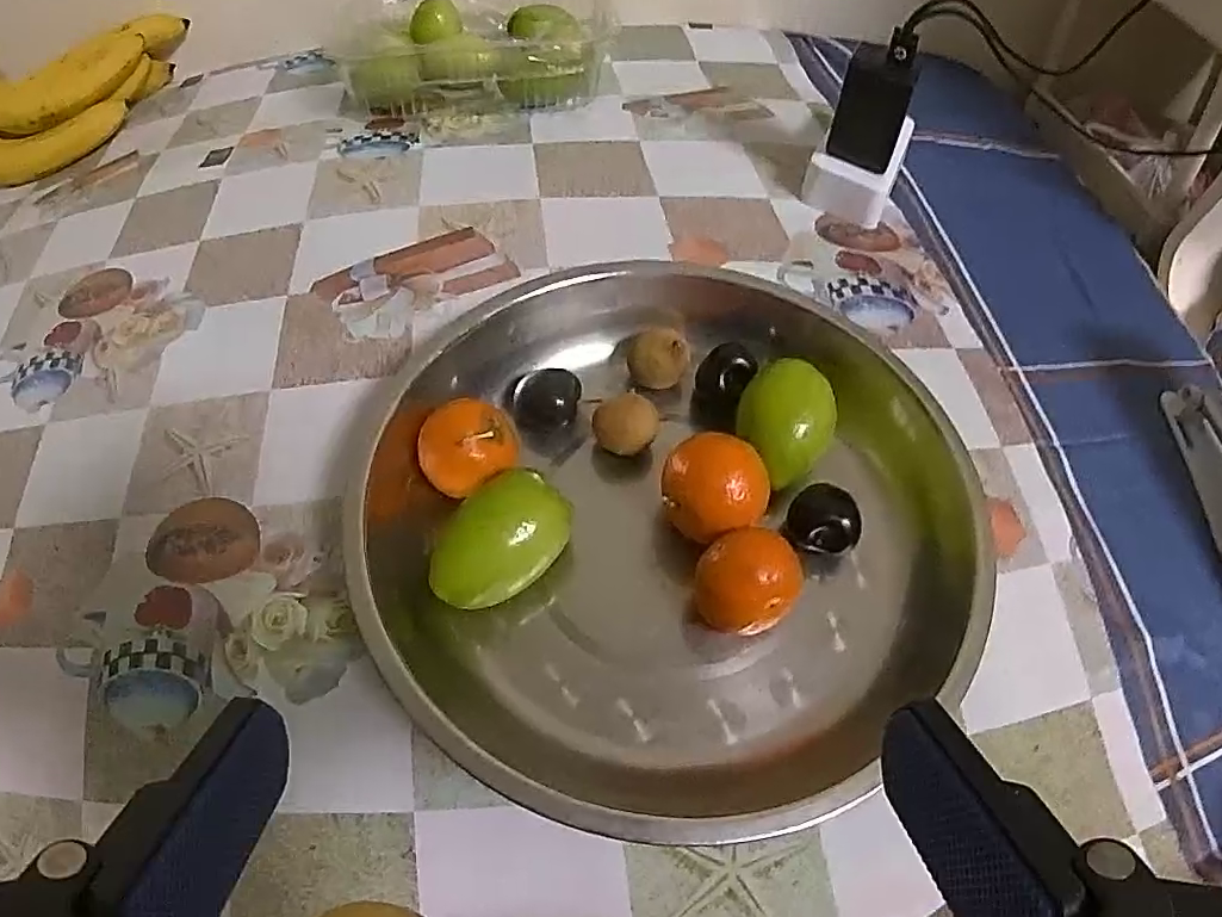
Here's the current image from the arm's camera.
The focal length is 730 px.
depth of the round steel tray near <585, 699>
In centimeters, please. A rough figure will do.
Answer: about 24 cm
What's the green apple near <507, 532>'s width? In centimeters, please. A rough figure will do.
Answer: about 4 cm
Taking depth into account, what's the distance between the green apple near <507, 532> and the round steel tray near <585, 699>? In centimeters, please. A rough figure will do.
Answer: about 6 cm
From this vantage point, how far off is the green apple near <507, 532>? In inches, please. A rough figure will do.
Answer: about 9 in
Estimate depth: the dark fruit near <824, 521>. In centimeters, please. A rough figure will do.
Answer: about 25 cm
